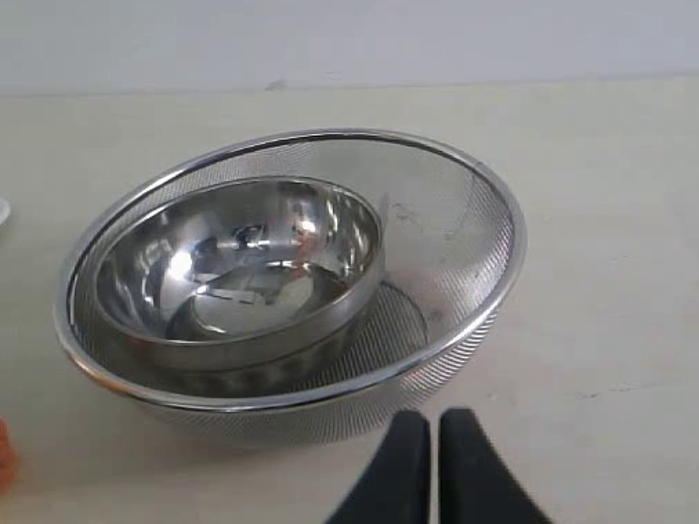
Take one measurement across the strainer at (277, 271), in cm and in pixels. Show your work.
Physical size ≈ 17.2 cm
Opposite edges: (67, 260), (511, 285)
Size in pixels = √((511 − 67)² + (285 − 260)²) = 445 px
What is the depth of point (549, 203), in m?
0.430
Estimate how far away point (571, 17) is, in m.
0.554
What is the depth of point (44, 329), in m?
0.364
